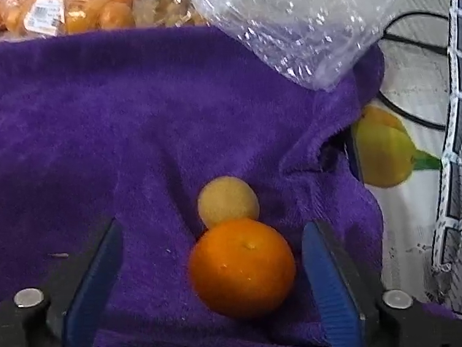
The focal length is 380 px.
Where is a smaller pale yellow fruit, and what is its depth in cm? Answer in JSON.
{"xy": [227, 202], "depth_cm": 15.7}
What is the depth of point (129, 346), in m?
0.11
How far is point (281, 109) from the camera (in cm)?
21.9
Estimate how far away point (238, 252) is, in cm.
13.1
